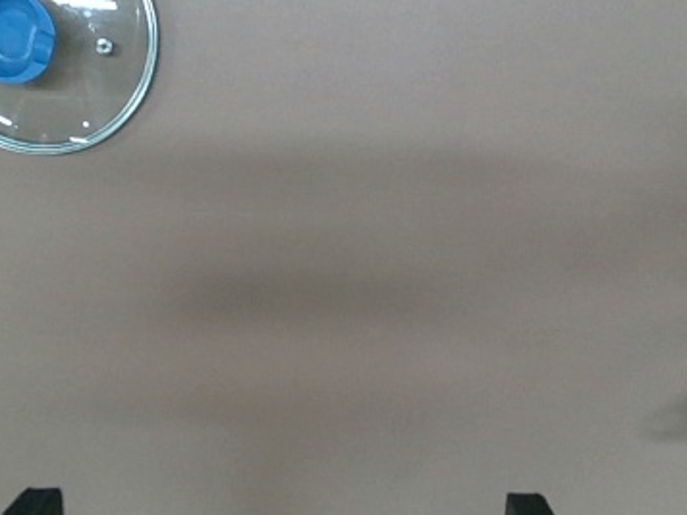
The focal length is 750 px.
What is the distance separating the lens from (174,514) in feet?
2.175

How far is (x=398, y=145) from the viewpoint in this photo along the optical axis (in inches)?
21.68

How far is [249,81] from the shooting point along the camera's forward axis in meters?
0.531

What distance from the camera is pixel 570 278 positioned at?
23.34 inches

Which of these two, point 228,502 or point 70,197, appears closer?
point 70,197

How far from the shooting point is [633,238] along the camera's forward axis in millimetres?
582

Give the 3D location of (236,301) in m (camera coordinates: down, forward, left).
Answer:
(0.035, 0.592, 0.084)

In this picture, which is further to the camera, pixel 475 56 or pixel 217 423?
pixel 217 423

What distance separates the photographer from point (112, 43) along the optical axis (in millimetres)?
518

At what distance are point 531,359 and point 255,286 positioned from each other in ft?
0.763

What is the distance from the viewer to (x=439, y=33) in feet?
1.715

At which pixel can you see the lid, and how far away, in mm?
(31, 26), 475 mm

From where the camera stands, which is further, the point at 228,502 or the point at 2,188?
the point at 228,502

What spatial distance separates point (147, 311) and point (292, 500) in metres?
0.213

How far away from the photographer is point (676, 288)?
59.8 cm

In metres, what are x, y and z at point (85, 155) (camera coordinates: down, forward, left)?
(-0.076, 0.547, 0.190)

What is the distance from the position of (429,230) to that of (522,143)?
95 mm

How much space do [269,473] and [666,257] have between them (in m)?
0.373
